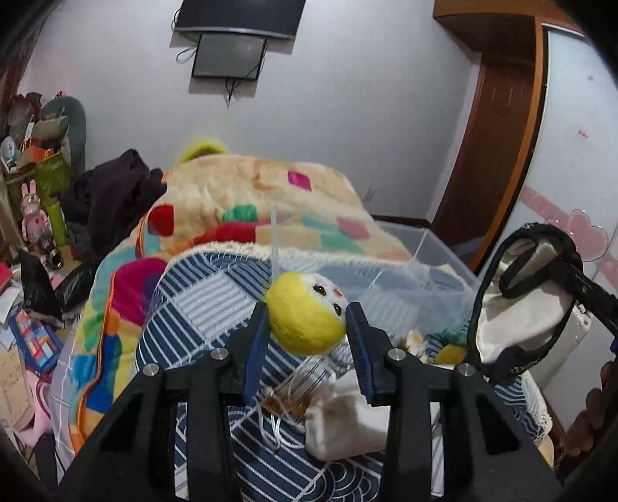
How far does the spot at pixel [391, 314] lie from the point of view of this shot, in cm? Relative to the camera, the spot at pixel [391, 314] sits at a depth of 21.5 cm.
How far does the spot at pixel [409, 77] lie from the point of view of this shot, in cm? Relative to the camera, the spot at pixel [409, 77] sits at a depth of 136.0 cm.
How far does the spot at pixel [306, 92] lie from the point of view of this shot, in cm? Relative to the camera, the spot at pixel [306, 92] sits at a depth of 127.7 cm.
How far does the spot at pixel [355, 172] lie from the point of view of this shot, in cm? Relative to the camera, the spot at pixel [355, 172] sits at a depth of 175.3 cm.
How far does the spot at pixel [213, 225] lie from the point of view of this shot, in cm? Relative to the camera, the spot at pixel [213, 225] sits at a depth of 57.3 cm.
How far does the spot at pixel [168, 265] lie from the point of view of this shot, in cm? Relative to the camera, the spot at pixel [168, 265] sits at a depth of 30.6 cm.
